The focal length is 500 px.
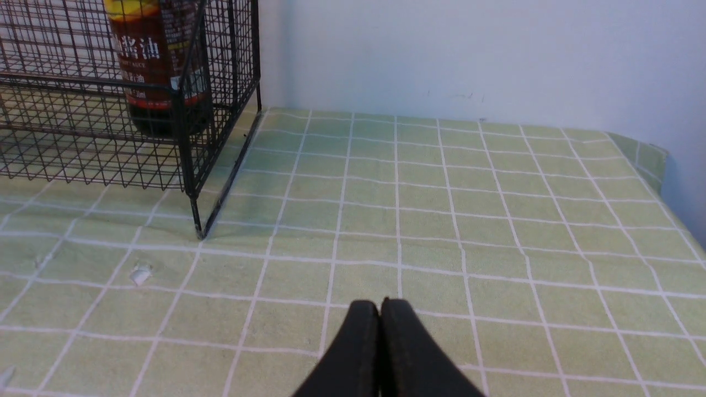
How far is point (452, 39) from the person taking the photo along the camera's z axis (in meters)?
0.540

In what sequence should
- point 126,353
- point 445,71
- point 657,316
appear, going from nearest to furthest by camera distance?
point 126,353, point 657,316, point 445,71

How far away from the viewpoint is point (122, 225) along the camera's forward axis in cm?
39.1

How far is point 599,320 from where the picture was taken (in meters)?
0.342

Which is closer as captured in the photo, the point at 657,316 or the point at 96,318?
the point at 96,318

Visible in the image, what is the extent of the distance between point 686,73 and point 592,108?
10.1 centimetres

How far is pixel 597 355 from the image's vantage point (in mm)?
316

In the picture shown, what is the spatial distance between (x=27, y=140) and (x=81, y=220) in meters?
0.170

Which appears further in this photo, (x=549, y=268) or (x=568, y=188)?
(x=568, y=188)

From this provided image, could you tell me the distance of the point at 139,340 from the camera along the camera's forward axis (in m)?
0.305

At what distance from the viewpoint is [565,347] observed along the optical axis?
1.052 ft

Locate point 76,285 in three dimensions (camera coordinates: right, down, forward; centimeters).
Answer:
(-19.3, 5.2, 33.8)

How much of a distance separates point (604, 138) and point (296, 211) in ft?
1.256

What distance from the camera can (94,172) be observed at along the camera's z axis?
1.478 feet

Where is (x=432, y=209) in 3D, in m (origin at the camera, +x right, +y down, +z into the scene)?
(0.061, 0.001, 0.440)

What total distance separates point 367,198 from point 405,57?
0.195 m

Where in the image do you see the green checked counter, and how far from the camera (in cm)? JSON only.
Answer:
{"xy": [442, 220], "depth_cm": 42.7}

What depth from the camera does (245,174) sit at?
18.33 inches
